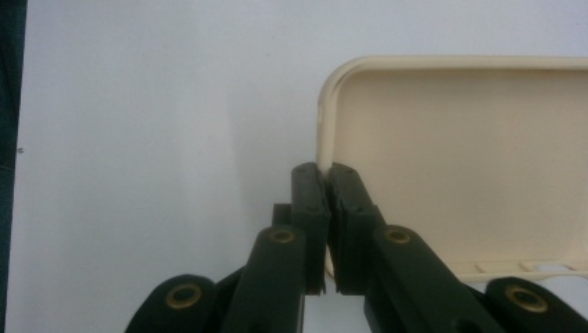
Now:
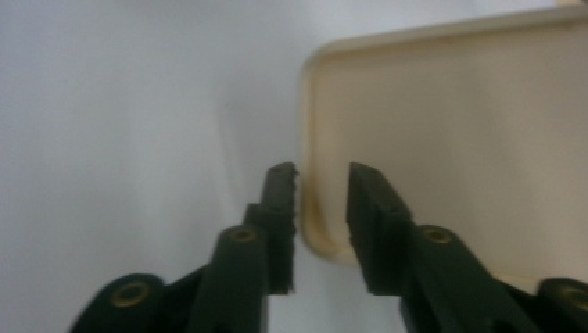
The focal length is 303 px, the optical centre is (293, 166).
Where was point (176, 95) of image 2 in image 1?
[221, 47]
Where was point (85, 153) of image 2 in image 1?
[143, 94]
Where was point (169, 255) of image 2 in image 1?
[211, 185]
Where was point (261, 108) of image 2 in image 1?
[298, 62]
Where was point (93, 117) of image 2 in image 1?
[150, 64]
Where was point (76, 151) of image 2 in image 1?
[136, 92]
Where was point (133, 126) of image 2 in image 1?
[184, 73]
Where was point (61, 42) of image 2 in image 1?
[126, 0]
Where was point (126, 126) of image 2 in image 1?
[178, 73]
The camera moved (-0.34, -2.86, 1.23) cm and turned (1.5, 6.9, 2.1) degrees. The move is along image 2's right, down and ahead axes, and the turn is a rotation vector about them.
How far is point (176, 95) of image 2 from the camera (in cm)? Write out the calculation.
Same point in image 1: (221, 47)
Lens distortion: small
With the camera's turn undone = (221, 47) rotated by (-1.5, -6.9, -2.1) degrees = (178, 55)
Shift in y = 55 - 95 = -40 px
Pixels from centre = 55 - 166 = -111 px
Depth = (focal length * move down - pixels from centre * move ahead) / shift = (303 * (-2.86) - (-111) * 1.23) / (-40) = (-866.58 - (-136.53)) / (-40) = -730.05 / (-40) = 18.3 cm
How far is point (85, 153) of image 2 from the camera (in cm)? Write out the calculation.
Same point in image 1: (143, 94)
Lens distortion: small
With the camera's turn undone = (143, 94) rotated by (-1.5, -6.9, -2.1) degrees = (93, 104)
Shift in y = 104 - 153 = -49 px
Pixels from centre = 104 - 166 = -62 px
Depth = (focal length * move down - pixels from centre * move ahead) / shift = (303 * (-2.86) - (-62) * 1.23) / (-49) = (-866.58 - (-76.26)) / (-49) = -790.32 / (-49) = 16.1 cm
